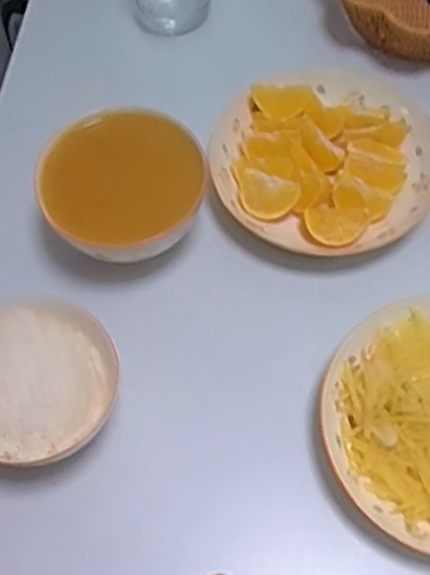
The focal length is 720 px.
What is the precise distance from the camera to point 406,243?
2.237 ft

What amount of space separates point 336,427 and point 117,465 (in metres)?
0.24

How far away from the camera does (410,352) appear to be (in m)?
0.57

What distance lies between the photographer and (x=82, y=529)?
670mm

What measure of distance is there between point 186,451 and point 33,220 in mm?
264

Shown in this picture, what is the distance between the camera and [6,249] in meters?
0.68

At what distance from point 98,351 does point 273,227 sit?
202 millimetres

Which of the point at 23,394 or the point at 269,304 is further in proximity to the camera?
the point at 269,304

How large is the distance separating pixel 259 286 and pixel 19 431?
270mm

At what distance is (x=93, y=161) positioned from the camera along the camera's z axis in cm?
62.9

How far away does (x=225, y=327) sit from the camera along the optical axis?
2.278 ft

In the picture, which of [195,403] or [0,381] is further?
[195,403]

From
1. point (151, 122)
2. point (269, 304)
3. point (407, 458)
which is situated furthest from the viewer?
point (269, 304)

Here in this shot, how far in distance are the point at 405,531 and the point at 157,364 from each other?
0.937 ft

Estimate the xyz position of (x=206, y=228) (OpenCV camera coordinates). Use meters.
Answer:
(-0.008, -0.053, 0.668)

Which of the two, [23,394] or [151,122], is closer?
[23,394]

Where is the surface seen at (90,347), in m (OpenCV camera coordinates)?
(-0.098, 0.048, 0.567)

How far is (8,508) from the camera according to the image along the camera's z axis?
659 millimetres

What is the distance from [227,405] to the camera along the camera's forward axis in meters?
0.70

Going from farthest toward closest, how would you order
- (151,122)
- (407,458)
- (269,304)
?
(269,304)
(151,122)
(407,458)

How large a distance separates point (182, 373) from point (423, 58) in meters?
0.42

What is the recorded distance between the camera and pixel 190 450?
27.45 inches

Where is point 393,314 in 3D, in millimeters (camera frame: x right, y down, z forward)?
(147, 23, 595)
